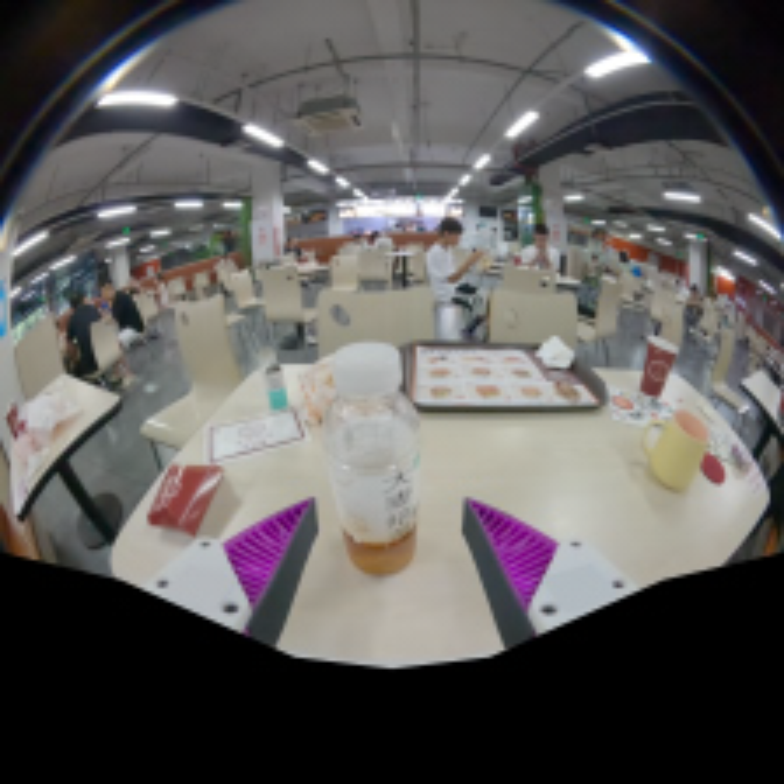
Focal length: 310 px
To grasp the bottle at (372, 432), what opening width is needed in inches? 2.2 in
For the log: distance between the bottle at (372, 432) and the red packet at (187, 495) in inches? 10.8 in
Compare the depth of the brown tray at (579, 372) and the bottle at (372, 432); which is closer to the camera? the bottle
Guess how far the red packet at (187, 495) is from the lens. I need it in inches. 11.3 in
